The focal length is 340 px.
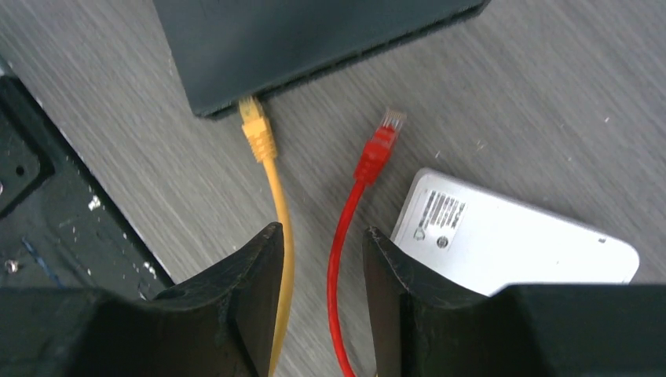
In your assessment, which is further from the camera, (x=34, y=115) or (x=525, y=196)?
(x=34, y=115)

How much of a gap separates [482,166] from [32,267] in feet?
0.947

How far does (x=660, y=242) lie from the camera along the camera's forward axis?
17.2 centimetres

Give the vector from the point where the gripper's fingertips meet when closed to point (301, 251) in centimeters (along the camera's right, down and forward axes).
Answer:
(-1.3, 1.7, 5.1)

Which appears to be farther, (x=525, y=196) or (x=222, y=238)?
(x=222, y=238)

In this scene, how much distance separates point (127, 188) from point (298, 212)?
11.1 cm

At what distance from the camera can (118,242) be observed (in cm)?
21.6

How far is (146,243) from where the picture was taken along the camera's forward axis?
21.4cm

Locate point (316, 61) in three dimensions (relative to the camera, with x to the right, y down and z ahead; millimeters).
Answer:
(-6, -64, 166)

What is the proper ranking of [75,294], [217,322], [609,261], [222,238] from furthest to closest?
[222,238]
[609,261]
[217,322]
[75,294]

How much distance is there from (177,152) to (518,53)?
199 millimetres

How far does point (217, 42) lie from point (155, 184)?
0.315 feet

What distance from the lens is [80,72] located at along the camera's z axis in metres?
0.211

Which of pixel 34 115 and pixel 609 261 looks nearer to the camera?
pixel 609 261

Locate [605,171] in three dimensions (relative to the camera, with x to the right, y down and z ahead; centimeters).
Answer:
(14.2, -1.1, 17.3)

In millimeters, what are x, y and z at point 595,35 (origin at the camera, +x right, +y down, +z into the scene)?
(134, -79, 169)

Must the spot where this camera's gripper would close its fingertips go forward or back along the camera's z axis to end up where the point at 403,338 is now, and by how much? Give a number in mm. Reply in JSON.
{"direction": "back", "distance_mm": 79}

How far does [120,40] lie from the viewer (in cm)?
20.6

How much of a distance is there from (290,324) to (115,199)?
5.36 inches

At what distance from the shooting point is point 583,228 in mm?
149

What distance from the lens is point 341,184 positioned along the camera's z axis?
7.61 inches

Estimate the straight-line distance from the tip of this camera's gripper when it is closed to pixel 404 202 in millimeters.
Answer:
53

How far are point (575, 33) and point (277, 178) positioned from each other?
16.9 centimetres

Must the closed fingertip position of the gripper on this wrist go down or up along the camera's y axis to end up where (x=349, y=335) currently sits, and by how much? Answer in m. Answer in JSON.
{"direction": "down", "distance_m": 0.066}

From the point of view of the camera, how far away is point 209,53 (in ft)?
0.567

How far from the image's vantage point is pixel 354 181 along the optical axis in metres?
0.192

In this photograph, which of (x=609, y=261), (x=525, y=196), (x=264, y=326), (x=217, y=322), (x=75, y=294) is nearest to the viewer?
(x=75, y=294)
